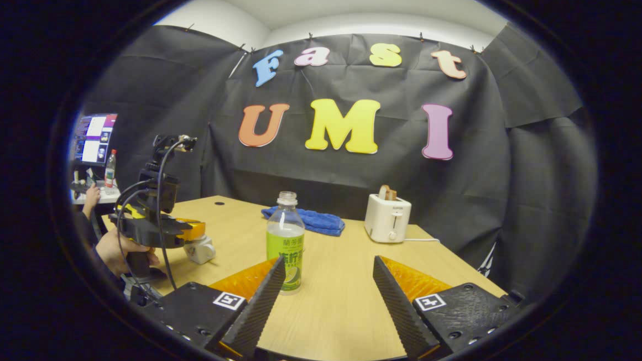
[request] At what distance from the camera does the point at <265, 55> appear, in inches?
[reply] 43
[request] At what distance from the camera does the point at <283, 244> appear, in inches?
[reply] 10
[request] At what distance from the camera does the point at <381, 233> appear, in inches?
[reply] 22
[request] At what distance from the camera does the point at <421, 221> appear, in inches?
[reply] 28
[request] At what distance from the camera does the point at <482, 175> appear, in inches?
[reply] 22
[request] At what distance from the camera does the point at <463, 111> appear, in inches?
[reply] 23
